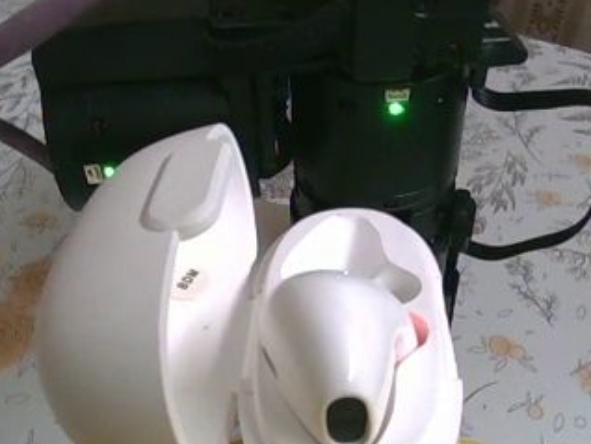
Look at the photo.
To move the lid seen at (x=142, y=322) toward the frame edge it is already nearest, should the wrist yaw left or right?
right

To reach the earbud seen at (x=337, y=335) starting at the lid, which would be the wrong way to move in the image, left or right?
left

